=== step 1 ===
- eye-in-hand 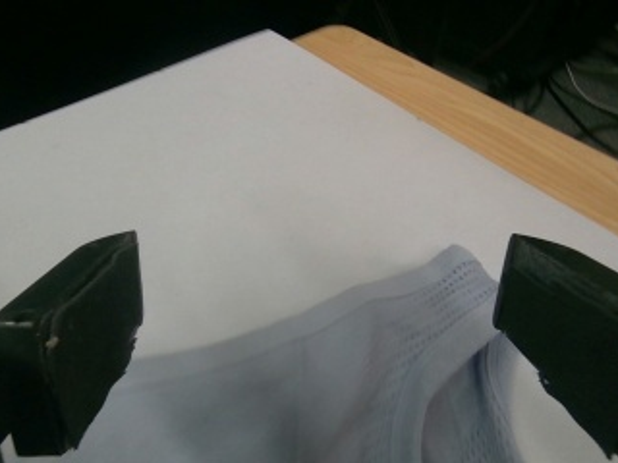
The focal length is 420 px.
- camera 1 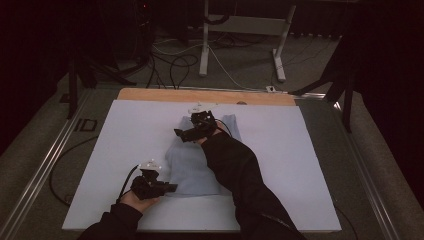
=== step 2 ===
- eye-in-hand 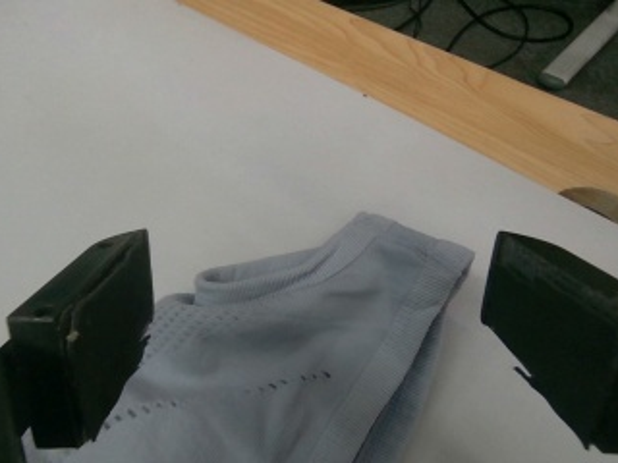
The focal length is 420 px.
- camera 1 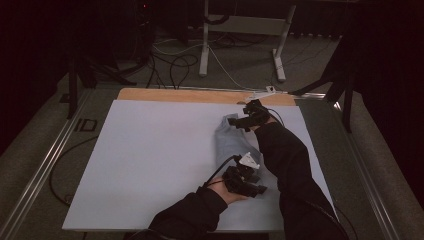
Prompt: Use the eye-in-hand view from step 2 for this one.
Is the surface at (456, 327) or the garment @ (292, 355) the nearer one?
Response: the garment @ (292, 355)

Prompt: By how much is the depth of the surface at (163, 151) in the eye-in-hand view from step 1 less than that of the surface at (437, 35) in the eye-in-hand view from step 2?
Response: 104.5 centimeters

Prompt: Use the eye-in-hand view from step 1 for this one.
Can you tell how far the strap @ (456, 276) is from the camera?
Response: 20.5 centimeters

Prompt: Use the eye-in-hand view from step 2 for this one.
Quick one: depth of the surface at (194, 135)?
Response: 27.2 centimeters

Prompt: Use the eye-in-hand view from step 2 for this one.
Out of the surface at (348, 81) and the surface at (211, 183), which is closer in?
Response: the surface at (211, 183)

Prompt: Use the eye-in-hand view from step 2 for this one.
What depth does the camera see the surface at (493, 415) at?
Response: 18.1 centimeters

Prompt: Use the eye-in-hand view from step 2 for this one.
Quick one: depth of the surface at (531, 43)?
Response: 131.0 centimeters

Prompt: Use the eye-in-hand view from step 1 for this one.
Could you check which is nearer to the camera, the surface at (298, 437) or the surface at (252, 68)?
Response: the surface at (298, 437)

